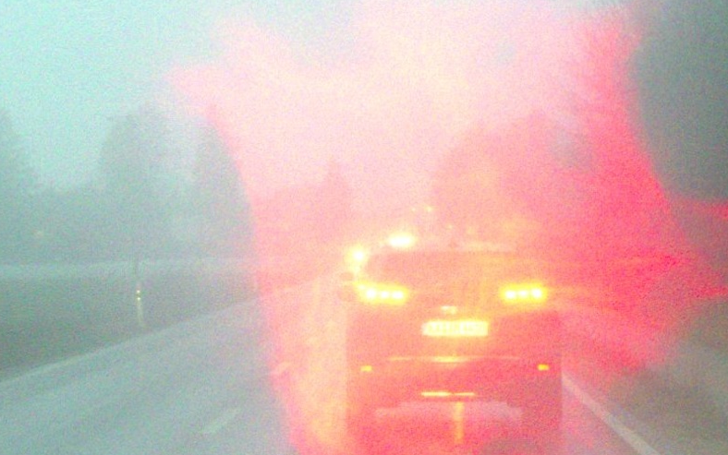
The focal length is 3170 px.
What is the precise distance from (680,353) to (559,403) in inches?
39.9

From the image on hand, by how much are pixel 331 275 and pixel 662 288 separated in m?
2.59

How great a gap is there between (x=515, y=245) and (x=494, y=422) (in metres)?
1.37

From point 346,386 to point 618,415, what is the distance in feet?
6.93

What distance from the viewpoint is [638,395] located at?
80.0 feet

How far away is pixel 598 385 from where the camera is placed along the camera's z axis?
24475 millimetres

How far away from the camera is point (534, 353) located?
24444mm

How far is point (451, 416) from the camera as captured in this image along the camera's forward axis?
24599mm

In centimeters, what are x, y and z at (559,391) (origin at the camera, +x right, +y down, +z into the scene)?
(151, 127, 2445)

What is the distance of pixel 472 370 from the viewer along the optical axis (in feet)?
80.2

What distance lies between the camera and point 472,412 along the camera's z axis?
24.5 meters

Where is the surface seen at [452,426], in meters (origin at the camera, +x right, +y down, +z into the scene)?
(0.69, 1.54, 24.58)

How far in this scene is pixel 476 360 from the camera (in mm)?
24391

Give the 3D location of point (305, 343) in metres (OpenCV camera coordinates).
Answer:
(-0.46, 0.90, 24.51)

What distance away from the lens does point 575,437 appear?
80.2 ft

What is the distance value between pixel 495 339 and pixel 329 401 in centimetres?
138

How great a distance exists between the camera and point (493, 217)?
24.4 m

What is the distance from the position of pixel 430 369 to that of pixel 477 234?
1.11 meters
